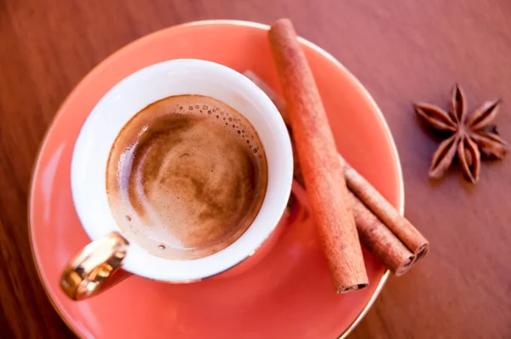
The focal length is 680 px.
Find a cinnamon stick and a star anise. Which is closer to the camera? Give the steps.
Cinnamon stick: at (319, 162), depth ≈ 20.4 cm
Star anise: at (463, 135), depth ≈ 24.1 cm
Compare the depths: 20.4 < 24.1
Answer: cinnamon stick
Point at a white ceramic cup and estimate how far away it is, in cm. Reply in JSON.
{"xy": [104, 141], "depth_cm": 20.0}
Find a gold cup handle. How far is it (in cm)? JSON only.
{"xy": [94, 267], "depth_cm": 17.4}
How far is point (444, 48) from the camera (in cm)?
24.4
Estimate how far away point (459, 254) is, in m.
0.230
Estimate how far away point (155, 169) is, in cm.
22.2
